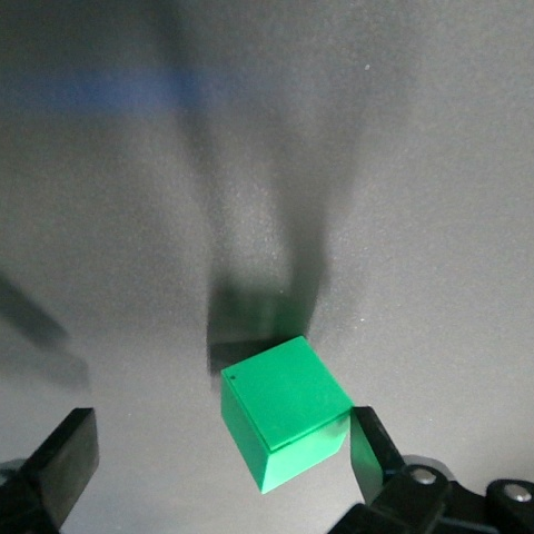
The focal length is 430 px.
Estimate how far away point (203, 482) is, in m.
0.269
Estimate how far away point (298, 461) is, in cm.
14.8
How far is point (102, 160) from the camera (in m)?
0.099
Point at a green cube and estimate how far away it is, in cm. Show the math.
Pixel: (284, 409)
Opposite edges: (258, 355), (316, 464)
Apparent size = √((316 − 258)² + (464 − 355)²) = 123 px
Physical size ≈ 4.4 cm
Depth = focal length × physical size / apparent size = 430 × 4.4 / 123 = 15.4 cm
